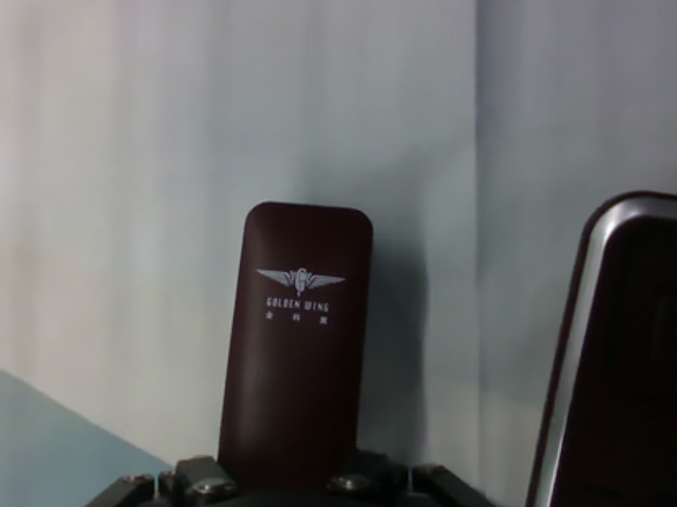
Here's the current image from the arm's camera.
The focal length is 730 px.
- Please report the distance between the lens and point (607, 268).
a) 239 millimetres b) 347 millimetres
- a
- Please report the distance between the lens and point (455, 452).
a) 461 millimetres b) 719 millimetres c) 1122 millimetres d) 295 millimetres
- d
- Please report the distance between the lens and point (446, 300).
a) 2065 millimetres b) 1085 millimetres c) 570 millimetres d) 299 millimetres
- d
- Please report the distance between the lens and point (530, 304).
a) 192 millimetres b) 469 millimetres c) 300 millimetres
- c
